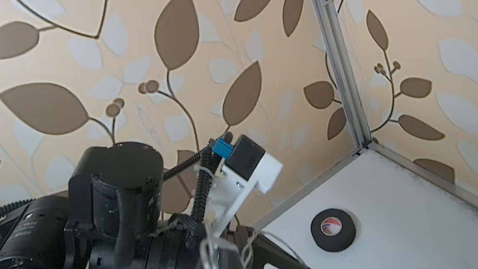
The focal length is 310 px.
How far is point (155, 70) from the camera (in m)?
0.655
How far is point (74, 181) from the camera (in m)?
0.241
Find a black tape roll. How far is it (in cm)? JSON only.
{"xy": [333, 230], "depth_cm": 66.7}
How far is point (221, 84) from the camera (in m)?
0.712
